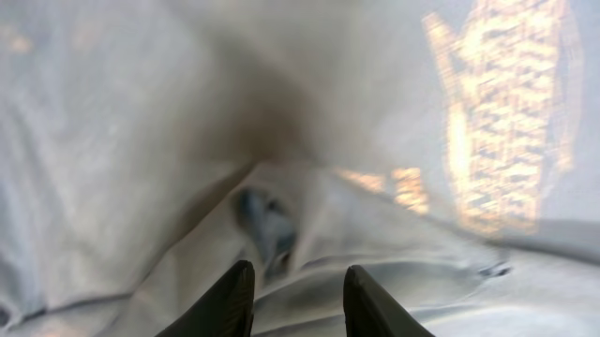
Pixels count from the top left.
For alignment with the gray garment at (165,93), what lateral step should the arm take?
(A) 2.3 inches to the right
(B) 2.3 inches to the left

(B)

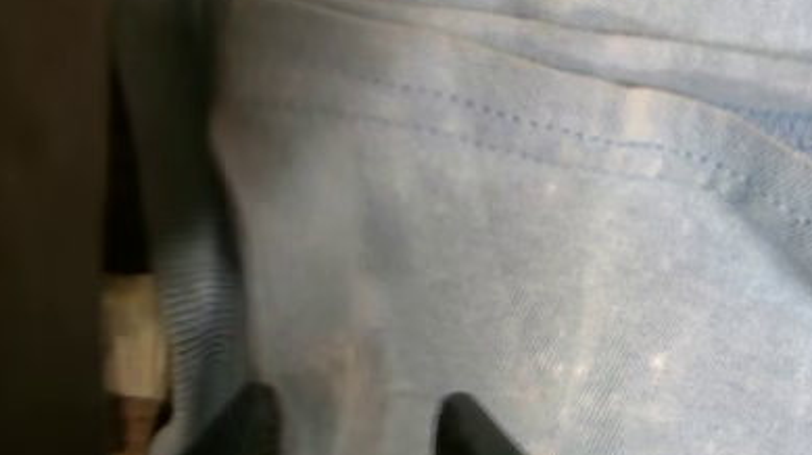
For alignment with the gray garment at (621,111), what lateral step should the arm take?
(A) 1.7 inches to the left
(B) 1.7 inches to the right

(B)

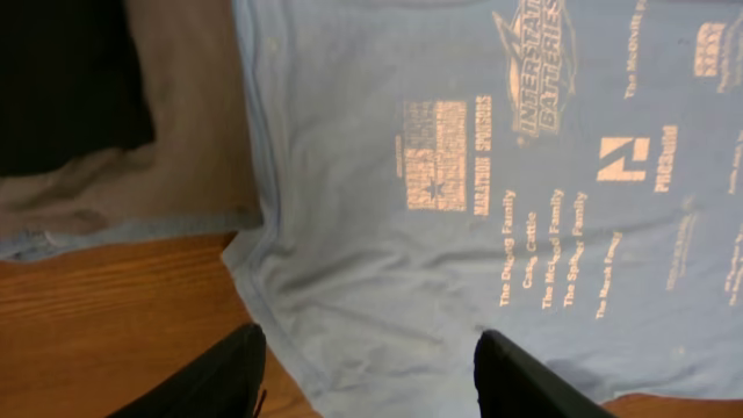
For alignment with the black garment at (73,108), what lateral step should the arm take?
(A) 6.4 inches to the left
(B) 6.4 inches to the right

(A)

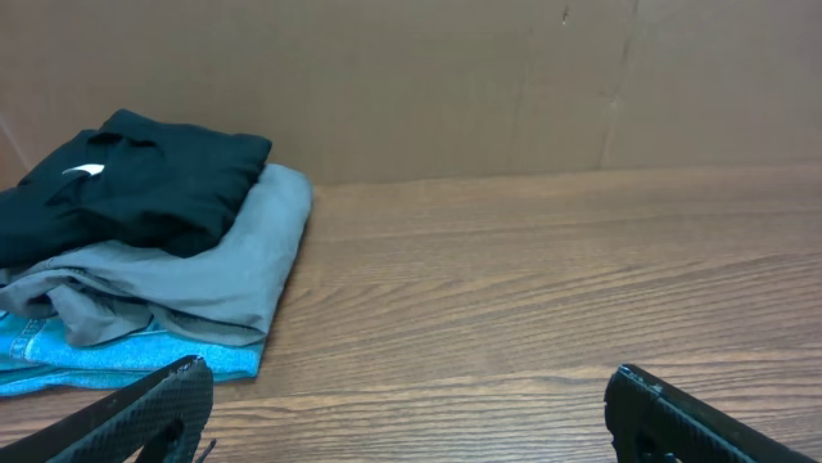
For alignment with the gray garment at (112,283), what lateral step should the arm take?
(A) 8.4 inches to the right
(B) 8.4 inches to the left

(B)

